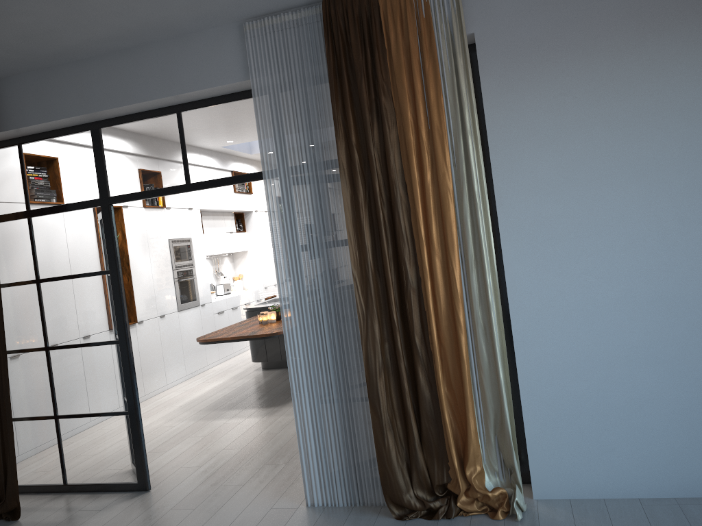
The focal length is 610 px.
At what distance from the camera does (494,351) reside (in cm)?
338

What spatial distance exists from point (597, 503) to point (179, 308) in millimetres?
6298

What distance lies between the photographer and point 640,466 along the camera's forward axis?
3342 millimetres

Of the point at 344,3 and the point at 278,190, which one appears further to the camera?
the point at 278,190

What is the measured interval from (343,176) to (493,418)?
1630 mm

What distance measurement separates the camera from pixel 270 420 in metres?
5.82

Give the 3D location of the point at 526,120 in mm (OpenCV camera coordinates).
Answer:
(985, -714, 3417)

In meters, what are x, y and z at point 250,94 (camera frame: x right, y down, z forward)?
(-0.67, -1.02, 4.06)

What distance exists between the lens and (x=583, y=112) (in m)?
3.34

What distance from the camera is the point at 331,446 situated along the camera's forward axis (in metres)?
3.76

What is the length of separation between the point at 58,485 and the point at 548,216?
13.3 ft

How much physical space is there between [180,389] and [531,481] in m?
5.40

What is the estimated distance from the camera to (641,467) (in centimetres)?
334

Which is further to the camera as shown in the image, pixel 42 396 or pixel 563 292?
pixel 42 396

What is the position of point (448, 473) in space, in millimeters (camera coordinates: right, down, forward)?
(552, 1290, 3458)

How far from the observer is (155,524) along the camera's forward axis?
3814 millimetres

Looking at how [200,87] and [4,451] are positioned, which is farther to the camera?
[4,451]

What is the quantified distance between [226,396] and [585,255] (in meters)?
4.89

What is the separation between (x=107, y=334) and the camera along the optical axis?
4.44 metres

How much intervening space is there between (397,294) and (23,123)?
115 inches

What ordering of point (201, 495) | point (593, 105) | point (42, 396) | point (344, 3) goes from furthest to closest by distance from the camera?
1. point (42, 396)
2. point (201, 495)
3. point (344, 3)
4. point (593, 105)

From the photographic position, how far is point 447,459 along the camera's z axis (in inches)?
137

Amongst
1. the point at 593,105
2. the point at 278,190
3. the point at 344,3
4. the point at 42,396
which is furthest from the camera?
the point at 42,396
